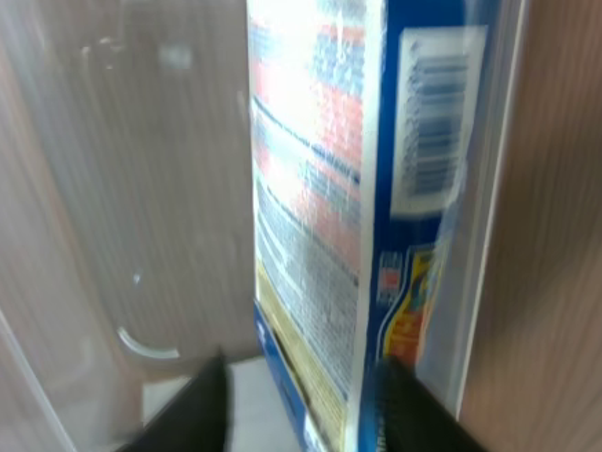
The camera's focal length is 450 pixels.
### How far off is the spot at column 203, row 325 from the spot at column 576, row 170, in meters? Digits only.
0.226

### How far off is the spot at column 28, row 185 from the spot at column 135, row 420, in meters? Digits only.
0.140

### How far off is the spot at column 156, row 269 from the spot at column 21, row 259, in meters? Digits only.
0.053

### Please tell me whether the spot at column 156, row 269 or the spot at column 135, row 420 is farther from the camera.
spot at column 135, row 420

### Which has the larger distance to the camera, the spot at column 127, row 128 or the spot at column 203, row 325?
spot at column 203, row 325

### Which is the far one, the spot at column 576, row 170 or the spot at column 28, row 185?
spot at column 576, row 170

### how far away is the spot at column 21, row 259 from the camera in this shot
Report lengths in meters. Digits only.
0.182

